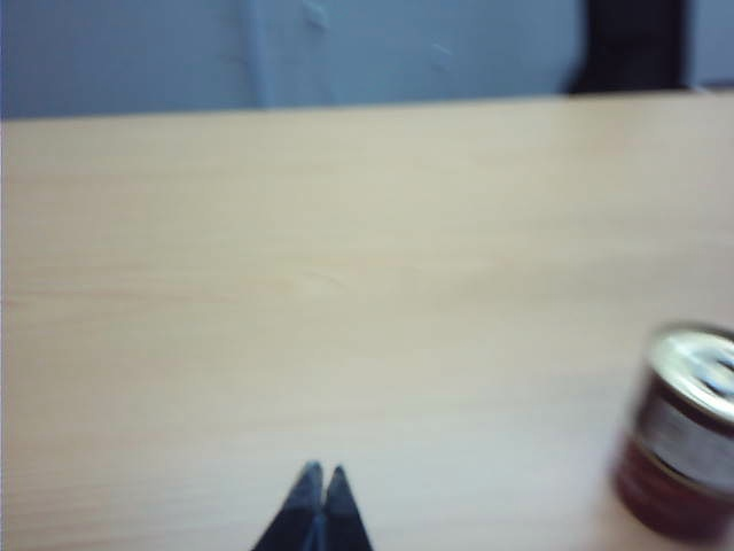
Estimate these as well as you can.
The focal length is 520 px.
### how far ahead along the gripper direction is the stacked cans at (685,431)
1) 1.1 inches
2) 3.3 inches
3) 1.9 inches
2

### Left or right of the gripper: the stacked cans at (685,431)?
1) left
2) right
2

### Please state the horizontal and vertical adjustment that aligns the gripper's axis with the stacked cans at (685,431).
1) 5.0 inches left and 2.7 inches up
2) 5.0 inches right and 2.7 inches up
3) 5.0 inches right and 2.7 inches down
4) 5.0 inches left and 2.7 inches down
3

